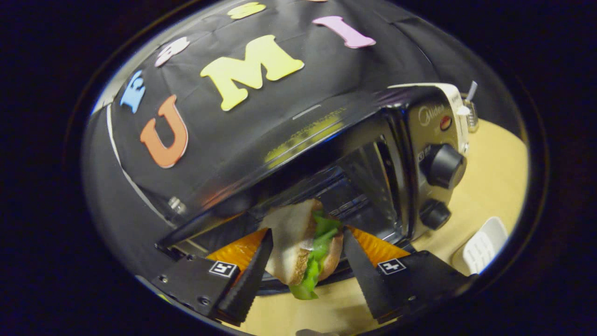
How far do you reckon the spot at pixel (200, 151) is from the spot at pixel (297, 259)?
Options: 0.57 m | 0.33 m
0.57 m
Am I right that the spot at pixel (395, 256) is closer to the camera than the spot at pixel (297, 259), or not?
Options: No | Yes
Yes
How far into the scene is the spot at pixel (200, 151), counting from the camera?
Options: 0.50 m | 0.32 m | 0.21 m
0.50 m
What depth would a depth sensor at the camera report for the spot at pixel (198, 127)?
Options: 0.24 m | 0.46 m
0.46 m
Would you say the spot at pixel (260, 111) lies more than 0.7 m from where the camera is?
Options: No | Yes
No
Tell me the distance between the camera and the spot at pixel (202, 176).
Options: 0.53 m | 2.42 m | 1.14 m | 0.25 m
0.53 m
